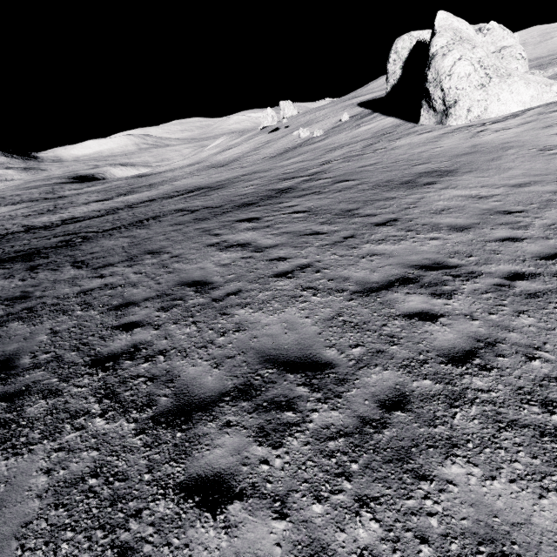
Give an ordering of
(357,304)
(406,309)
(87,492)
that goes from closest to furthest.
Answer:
(87,492) < (406,309) < (357,304)

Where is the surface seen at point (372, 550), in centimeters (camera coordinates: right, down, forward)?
(78, 226, 231)

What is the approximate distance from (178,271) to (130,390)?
15.1 ft

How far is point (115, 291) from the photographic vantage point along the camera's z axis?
7.76 metres

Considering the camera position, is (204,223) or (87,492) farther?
(204,223)

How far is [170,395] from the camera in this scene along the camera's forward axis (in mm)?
4066

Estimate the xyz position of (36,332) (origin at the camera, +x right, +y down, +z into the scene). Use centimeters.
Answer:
(-547, 121, 630)

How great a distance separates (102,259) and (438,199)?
12794 millimetres

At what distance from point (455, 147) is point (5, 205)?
96.5 m

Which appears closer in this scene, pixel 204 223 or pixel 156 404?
pixel 156 404

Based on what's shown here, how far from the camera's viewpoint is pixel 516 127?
53.1ft

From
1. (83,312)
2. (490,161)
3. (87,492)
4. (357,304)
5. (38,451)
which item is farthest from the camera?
(490,161)

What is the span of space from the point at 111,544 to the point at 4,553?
1.02m

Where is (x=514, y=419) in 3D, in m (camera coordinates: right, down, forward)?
(2.65, 1.59, 3.12)

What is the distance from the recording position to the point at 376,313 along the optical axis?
5.14m

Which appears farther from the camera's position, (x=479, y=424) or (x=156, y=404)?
(x=156, y=404)

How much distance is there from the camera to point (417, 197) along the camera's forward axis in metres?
10.6

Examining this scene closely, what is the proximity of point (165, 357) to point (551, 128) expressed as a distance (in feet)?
69.2

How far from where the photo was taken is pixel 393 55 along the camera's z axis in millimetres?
30328

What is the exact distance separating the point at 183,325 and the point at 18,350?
11.3ft

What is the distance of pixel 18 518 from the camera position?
285 cm

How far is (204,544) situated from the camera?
98.0 inches

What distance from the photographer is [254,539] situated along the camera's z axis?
2473 millimetres
